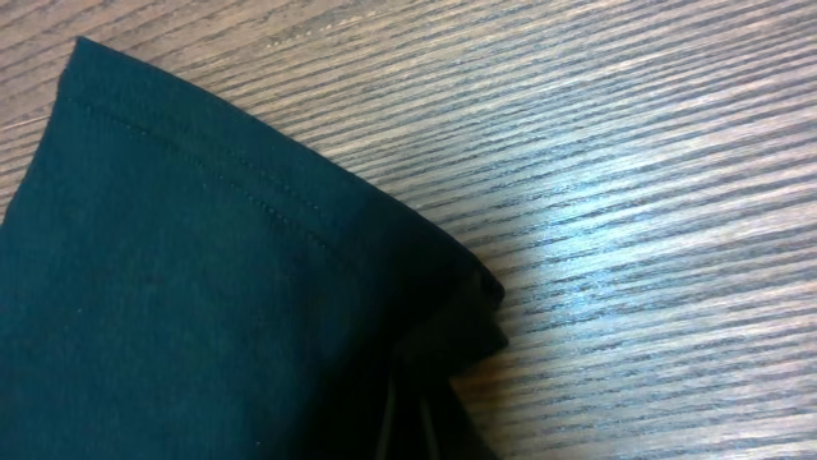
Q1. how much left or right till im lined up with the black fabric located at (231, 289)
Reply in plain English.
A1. The side offset from the fingertips to the black fabric works out to 4.6 cm to the left.

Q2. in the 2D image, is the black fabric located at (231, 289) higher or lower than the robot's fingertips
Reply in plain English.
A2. The black fabric located at (231, 289) is higher in the 2D image.

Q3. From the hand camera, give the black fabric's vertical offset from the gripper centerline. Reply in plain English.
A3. The end-effector-frame vertical offset from the gripper line to the black fabric comes out to 1.1 cm up.

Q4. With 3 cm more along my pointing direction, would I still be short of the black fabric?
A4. No

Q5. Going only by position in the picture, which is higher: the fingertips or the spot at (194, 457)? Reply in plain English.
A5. In the picture, the fingertips appear higher than the spot at (194, 457).

